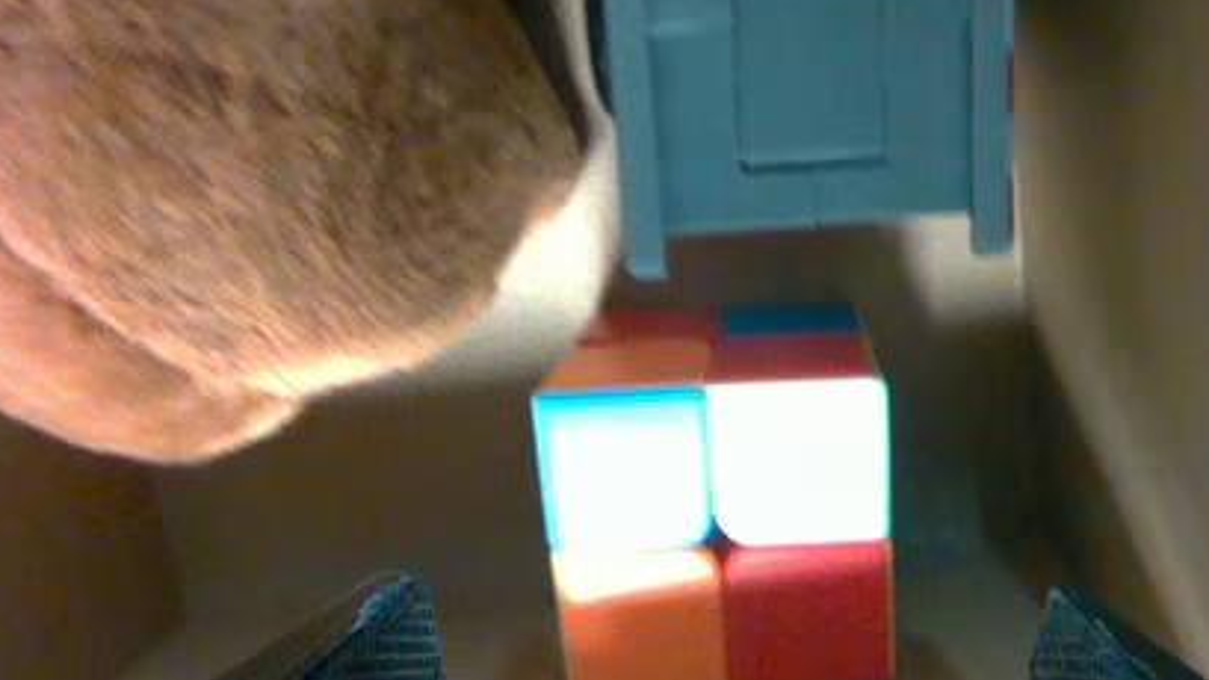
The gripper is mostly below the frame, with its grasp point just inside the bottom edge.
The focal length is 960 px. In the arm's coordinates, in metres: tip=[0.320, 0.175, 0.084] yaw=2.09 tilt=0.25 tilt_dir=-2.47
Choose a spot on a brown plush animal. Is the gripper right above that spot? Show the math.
Brown plush animal: at (187, 137)
Spot straight below the gripper: (735, 486)
Offset right in the picture ≈ -0.055 m
Offset up in the picture ≈ 0.051 m
Picture right, in the arm's axes = (cos(yaw), sin(yaw)) = (cos(2.09), sin(2.09)) = (-0.496, 0.868)
Picture up, in the arm's axes = (-sin(yaw), cos(yaw)) = (-0.868, -0.496)
Move = offset right * picture right + offset up * picture up = -0.055 * (-0.496, 0.868) + 0.051 * (-0.868, -0.496) = (-0.017, -0.073) m
Target = tip + move = (0.320, 0.175) + (-0.017, -0.073) = (0.303, 0.102) m
Length of the move = sqrt((-0.017)^2 + (-0.073)^2) = 0.075 m
Lined up (within 0.02 m)? 0.075 >= 0.02, so no
